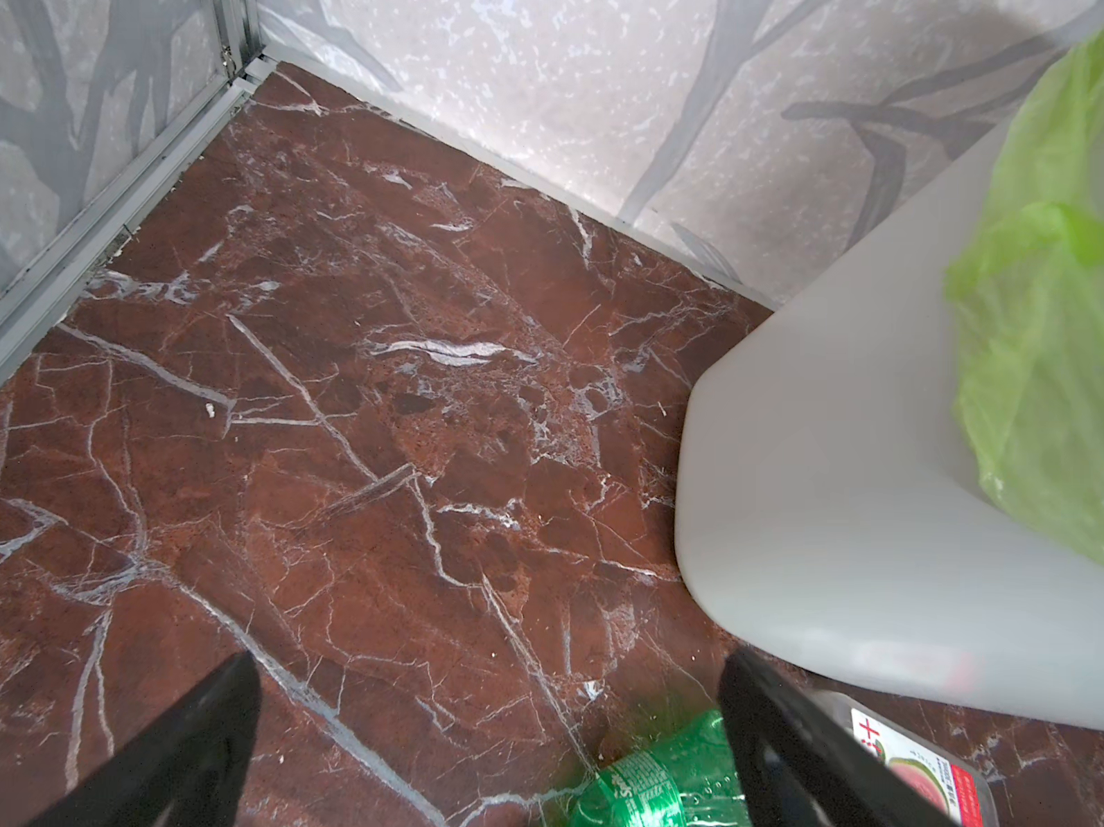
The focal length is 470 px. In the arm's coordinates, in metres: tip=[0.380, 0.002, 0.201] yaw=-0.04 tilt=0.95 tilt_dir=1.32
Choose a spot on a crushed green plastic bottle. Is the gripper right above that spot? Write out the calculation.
Crushed green plastic bottle: at (667, 789)
Going straight down, the gripper lands at: (388, 666)
Gap right in the picture ≈ 0.140 m
Gap up in the picture ≈ -0.052 m
Picture right, in the arm's axes = (cos(yaw), sin(yaw)) = (cos(-0.04), sin(-0.04)) = (0.999, -0.040)
Picture up, in the arm's axes = (-sin(yaw), cos(yaw)) = (0.040, 0.999)
Move = gap right × picture right + gap up × picture up = 0.140 × (0.999, -0.040) + (-0.052) × (0.040, 0.999) = (0.138, -0.058) m
Goal = tip + move = (0.380, 0.002) + (0.138, -0.058) = (0.518, -0.056) m
Distance to move = √(0.138² + (-0.058)²) = 0.150 m
Lined up (within 0.02 m)? 0.150 ≥ 0.02, so no
